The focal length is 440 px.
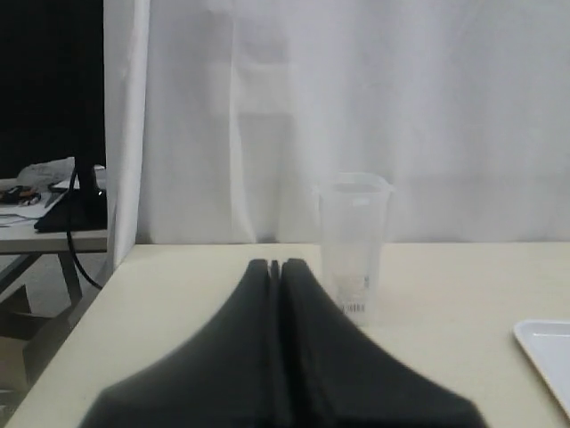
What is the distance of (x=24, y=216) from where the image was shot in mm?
858

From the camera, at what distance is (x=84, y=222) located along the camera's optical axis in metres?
0.805

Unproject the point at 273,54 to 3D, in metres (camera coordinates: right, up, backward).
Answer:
(-0.013, 0.193, -0.610)

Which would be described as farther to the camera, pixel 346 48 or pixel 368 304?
pixel 346 48

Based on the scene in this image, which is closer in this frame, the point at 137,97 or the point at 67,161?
the point at 137,97

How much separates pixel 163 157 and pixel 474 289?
478mm

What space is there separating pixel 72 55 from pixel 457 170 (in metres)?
0.639

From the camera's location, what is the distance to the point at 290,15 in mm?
594

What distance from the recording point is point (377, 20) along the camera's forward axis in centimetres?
60.6

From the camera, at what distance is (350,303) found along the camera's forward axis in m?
0.504

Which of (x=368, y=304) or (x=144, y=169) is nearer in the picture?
(x=368, y=304)

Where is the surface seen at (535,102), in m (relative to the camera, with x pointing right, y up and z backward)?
(0.372, 0.134, -0.654)

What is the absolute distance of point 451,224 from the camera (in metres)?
0.723

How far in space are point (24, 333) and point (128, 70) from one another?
3.272ft

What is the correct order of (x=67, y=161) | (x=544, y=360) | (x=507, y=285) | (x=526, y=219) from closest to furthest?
1. (x=544, y=360)
2. (x=507, y=285)
3. (x=526, y=219)
4. (x=67, y=161)

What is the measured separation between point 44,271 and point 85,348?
4.823 ft

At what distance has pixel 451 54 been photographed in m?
0.626

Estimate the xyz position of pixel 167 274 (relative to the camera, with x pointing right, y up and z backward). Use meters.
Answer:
(-0.167, -0.116, -0.635)

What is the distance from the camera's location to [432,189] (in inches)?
27.57

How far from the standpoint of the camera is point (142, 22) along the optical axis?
567 millimetres

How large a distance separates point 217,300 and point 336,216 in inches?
8.22

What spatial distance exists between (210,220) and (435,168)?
365mm

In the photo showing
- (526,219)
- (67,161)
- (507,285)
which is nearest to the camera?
(507,285)
